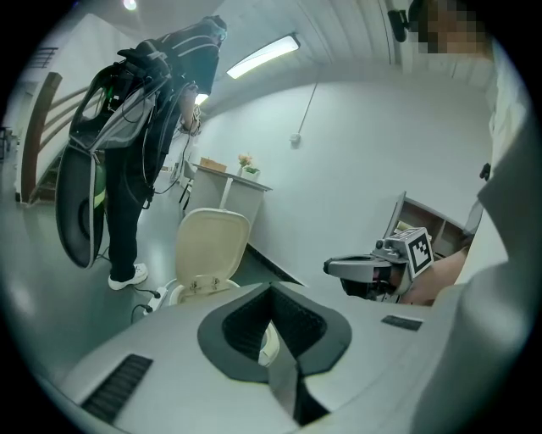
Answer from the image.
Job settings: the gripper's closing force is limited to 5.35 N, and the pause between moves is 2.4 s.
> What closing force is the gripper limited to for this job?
The gripper's closing force is limited to 5.35 N.
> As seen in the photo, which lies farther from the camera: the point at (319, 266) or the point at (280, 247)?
the point at (280, 247)
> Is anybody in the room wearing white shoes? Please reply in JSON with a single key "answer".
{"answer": "yes"}
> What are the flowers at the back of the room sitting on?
A tall counter or table by the wall
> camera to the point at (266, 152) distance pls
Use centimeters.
148.8 centimeters
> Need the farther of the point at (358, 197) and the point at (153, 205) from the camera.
the point at (153, 205)
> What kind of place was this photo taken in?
An indoor room with white walls
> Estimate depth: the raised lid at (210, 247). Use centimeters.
31.9 centimeters
